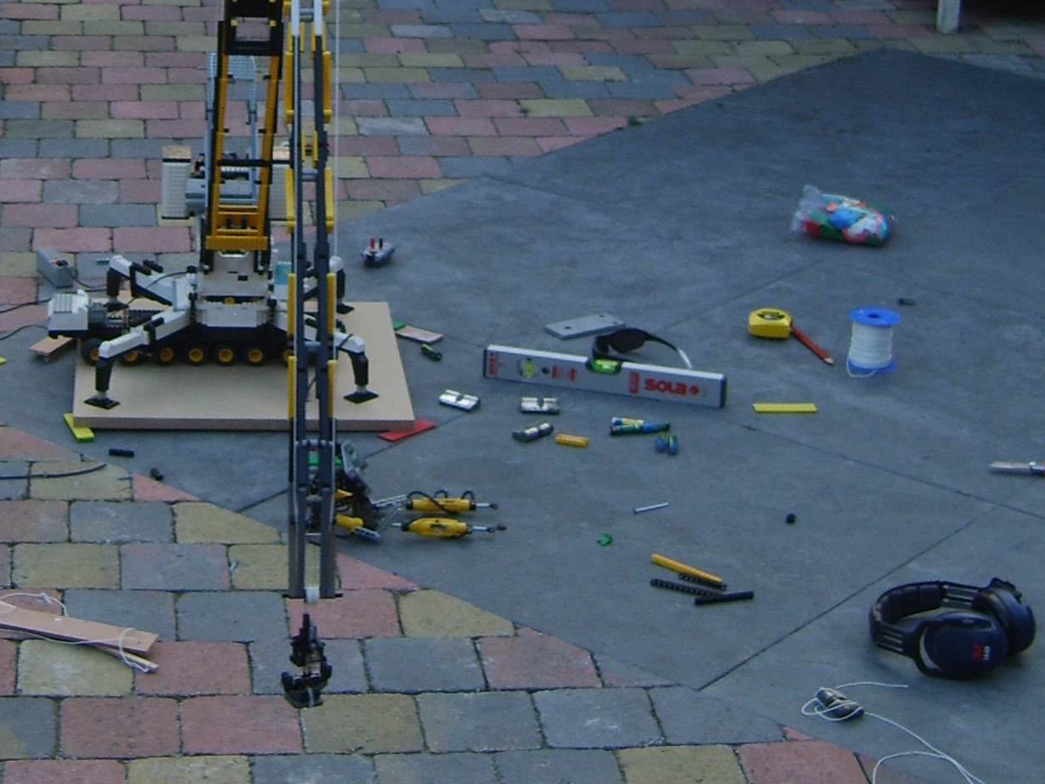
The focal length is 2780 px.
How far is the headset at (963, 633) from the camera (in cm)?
365.2
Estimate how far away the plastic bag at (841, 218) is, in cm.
542.6
